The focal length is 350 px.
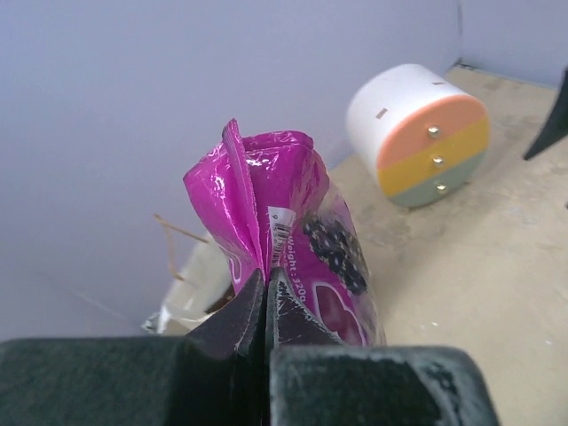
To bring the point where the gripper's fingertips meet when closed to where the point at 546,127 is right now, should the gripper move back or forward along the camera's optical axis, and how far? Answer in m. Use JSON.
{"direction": "forward", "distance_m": 0.256}

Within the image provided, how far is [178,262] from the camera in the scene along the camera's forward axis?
2.836 feet

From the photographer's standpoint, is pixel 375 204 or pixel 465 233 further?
pixel 375 204

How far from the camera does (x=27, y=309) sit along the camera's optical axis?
0.590 m

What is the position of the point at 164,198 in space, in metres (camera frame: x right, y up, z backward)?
(-0.275, 0.039, -0.764)

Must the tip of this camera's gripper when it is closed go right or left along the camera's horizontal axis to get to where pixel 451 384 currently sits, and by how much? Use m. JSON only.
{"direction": "right", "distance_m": 0.023}

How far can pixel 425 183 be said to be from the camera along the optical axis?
2.282 ft

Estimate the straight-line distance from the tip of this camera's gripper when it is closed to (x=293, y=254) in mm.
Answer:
15

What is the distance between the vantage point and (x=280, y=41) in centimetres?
72.8

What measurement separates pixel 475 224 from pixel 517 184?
12.8 cm

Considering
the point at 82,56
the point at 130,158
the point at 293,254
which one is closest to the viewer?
the point at 293,254

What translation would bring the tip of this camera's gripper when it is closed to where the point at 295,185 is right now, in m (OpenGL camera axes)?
(0.011, 0.039, -0.005)

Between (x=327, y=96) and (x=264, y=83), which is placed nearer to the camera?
(x=264, y=83)

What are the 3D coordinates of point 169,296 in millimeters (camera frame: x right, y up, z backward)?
(-184, -125, -534)

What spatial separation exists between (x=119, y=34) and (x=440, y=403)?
701 millimetres

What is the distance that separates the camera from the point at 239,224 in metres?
0.143

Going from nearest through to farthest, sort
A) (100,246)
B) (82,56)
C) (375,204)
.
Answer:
(82,56), (100,246), (375,204)

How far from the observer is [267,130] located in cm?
81.5

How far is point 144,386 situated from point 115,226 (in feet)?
2.600

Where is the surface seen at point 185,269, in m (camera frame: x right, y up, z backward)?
(-0.163, -0.085, -0.548)

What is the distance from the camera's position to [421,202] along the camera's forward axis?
0.735 m

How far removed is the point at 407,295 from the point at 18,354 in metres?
0.698

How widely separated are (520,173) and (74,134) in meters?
0.881

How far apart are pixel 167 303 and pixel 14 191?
35.3cm

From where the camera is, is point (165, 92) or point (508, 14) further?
point (508, 14)

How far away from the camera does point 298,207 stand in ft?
0.519

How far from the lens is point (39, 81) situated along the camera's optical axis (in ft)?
1.801
